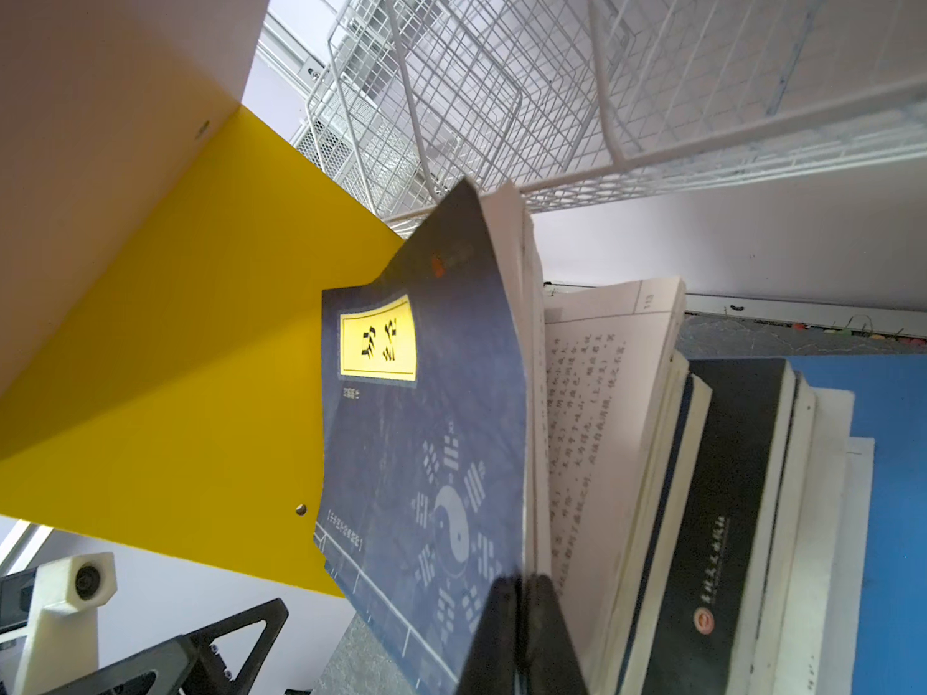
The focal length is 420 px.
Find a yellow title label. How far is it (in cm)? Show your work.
Position in the image: (378, 337)
Endpoints: (378, 308), (378, 378)
Size in the image = 378 - 308 = 70 px
Actual size ≈ 2.7 cm
Distance = focal length · actual size / size in the image = 420 · 2.7 / 70 = 16.2 cm
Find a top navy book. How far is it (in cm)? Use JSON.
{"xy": [424, 453], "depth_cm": 13.5}
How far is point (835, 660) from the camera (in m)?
0.151
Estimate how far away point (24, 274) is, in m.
0.117
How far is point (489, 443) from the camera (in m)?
0.104
